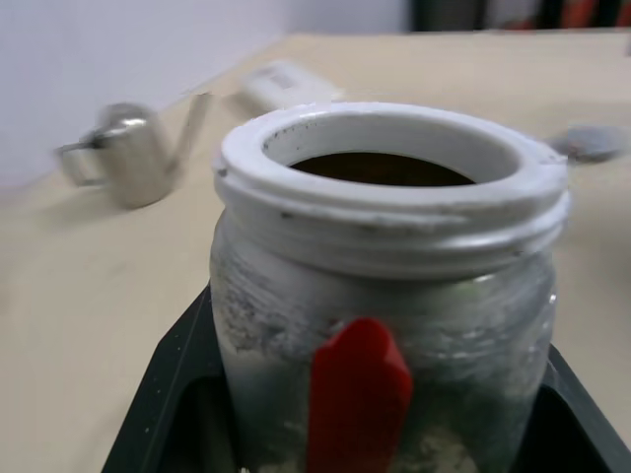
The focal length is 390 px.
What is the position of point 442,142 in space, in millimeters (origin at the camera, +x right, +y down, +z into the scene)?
(21, -16, 66)

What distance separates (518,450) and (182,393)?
0.054 meters

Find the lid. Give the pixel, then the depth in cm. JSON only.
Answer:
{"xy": [588, 143], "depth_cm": 36.8}

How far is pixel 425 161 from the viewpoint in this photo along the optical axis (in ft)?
0.224

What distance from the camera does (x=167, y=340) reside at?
2.60 inches

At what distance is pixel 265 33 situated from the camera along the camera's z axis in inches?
31.36

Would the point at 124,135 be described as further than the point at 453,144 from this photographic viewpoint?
Yes

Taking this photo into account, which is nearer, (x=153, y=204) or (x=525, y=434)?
(x=525, y=434)

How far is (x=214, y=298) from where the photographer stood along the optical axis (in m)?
0.062

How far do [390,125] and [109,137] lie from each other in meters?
0.365

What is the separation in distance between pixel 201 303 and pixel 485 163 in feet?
0.184

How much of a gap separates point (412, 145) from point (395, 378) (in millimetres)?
39

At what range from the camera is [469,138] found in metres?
0.064

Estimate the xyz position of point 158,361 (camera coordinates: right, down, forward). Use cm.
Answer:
(-2.5, 2.0, 6.2)

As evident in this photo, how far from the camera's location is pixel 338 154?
0.070 m

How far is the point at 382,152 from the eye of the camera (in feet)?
0.227

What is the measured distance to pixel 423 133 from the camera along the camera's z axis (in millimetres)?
66
